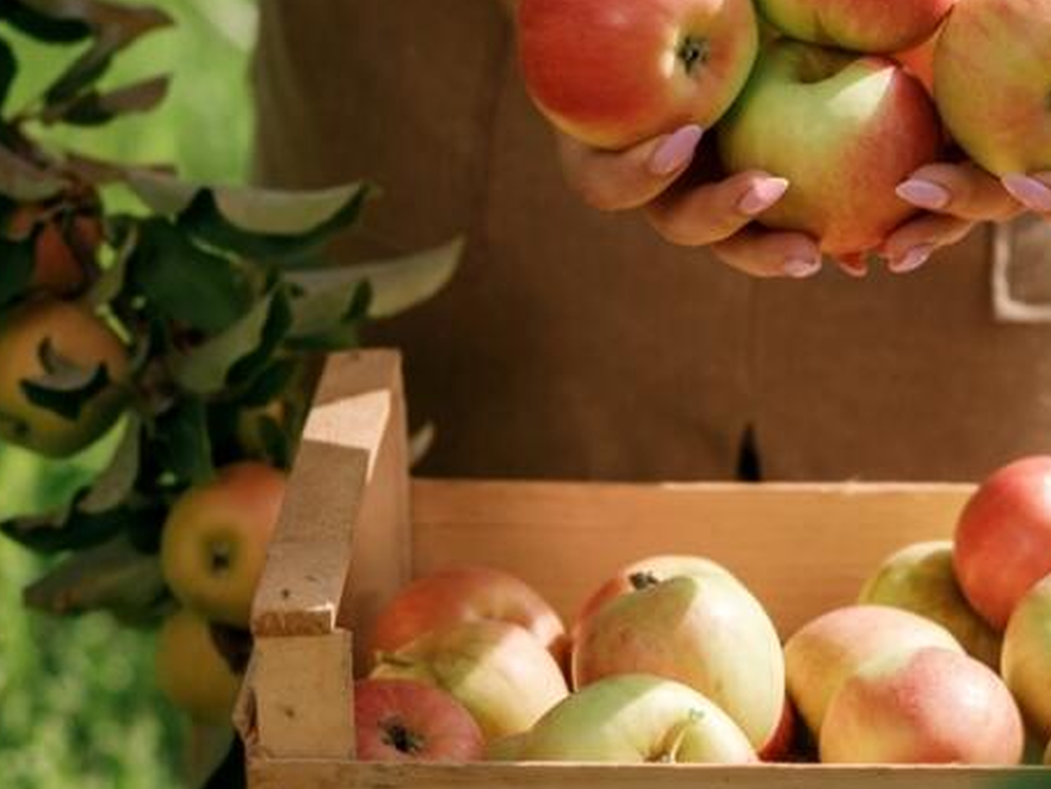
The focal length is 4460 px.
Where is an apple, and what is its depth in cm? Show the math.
Pixel: (633, 727)
Opposite edges: (496, 741), (739, 727)
Size in the image = √((739 - 496)² + (741 - 727)²) = 243 px
Physical size ≈ 7.5 cm
Distance = focal length × physical size / size in the image = 4460 × 7.5 / 243 = 137.7 cm
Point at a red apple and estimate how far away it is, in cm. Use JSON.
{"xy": [630, 26], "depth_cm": 142.2}
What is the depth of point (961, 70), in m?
1.45
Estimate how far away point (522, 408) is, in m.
1.75
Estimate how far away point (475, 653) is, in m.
1.43
